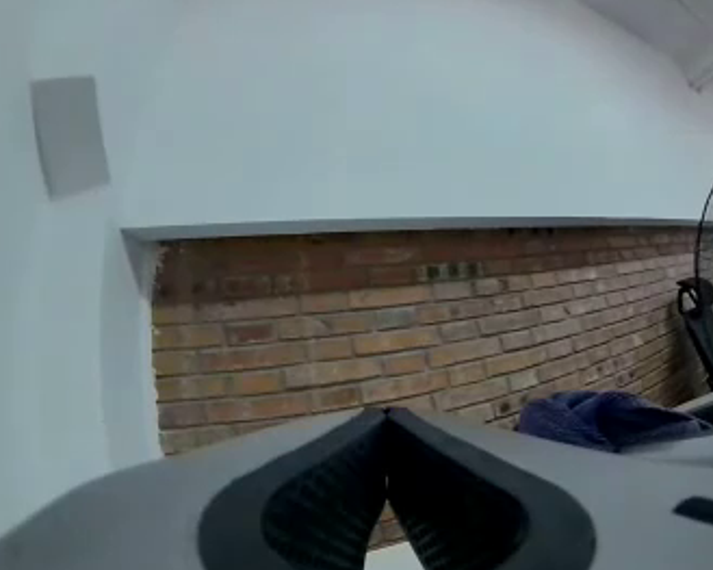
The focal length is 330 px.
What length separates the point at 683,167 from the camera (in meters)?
1.20

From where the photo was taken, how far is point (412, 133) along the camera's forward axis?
796 mm

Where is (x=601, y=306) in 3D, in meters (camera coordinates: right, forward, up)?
(0.888, 1.016, -0.098)

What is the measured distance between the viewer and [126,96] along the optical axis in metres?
0.56

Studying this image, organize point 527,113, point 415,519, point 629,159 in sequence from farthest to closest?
point 629,159 > point 527,113 > point 415,519

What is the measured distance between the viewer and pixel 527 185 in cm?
86.0

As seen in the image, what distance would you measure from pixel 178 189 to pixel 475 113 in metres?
0.84

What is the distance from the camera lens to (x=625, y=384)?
3.175 ft

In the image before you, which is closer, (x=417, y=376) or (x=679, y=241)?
(x=417, y=376)

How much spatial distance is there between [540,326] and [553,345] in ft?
0.26

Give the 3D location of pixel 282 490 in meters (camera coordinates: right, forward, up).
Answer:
(-0.017, 0.068, -0.046)

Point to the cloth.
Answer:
(612, 417)

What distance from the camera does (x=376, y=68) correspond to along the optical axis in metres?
0.82

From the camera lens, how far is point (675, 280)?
1.17 m

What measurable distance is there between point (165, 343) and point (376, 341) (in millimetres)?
502

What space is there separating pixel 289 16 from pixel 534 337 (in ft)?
4.07

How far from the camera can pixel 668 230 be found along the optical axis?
4.069ft

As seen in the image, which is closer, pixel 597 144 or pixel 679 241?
pixel 597 144
